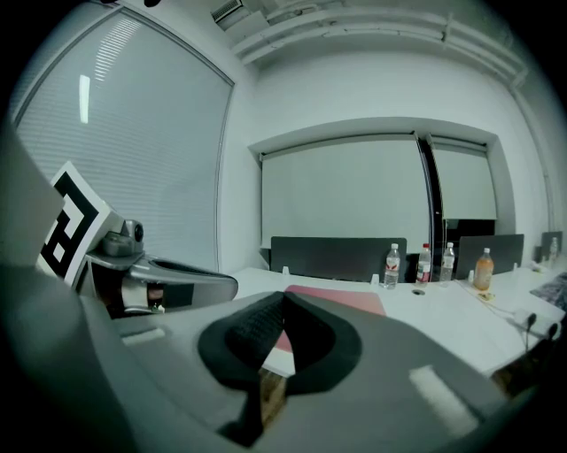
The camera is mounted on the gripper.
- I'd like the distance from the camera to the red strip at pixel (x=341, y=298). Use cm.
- It's roughly 52.2 centimeters from the lens.
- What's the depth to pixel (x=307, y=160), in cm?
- Somewhere near 97.0 centimeters.
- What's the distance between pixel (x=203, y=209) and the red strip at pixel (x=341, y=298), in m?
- I'd say 0.867 meters.
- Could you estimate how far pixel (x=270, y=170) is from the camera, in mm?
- 1112 millimeters, roughly.
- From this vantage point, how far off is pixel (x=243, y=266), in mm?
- About 989 millimeters from the camera.
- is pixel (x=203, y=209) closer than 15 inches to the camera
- No.
